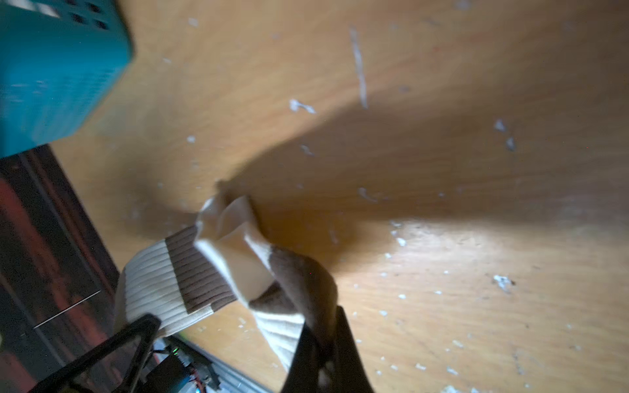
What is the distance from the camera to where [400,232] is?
119 millimetres

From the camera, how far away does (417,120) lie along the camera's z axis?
0.097 m

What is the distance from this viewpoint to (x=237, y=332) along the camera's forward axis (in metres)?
0.286

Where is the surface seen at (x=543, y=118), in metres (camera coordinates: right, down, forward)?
(0.079, -0.025, 0.077)

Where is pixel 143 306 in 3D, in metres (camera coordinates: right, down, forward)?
(-0.156, 0.093, 0.196)

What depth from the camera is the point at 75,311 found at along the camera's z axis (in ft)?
1.759

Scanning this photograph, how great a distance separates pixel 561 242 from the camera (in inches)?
3.36

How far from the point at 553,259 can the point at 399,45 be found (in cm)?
10.2

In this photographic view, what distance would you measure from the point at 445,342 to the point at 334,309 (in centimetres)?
9.0

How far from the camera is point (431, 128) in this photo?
95mm

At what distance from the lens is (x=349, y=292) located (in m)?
0.155

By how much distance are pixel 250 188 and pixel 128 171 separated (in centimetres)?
23.1

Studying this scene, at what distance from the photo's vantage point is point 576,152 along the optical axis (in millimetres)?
75

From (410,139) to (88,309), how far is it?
82.0 cm

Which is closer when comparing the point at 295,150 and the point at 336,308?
the point at 336,308

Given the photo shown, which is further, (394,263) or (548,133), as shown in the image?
(394,263)

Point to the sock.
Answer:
(231, 258)

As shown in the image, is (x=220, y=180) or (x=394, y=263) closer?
(x=394, y=263)

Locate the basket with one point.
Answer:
(51, 68)
